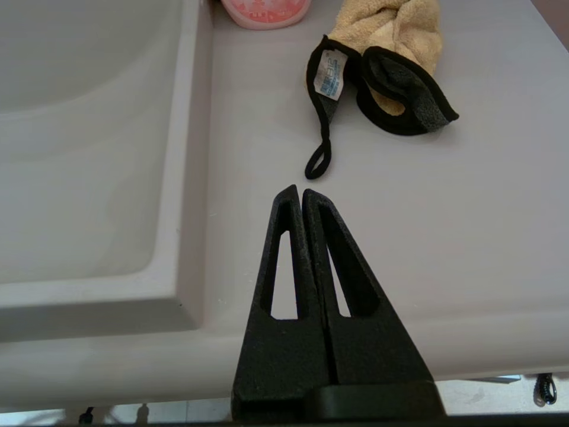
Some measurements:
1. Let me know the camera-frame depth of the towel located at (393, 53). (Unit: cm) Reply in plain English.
That's 29.8cm.
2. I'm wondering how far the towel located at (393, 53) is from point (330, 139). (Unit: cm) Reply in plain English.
8.7cm or so.
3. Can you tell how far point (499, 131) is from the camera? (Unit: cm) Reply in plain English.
34.7cm, roughly.
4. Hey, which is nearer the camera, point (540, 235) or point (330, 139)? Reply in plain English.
Point (540, 235) is closest.
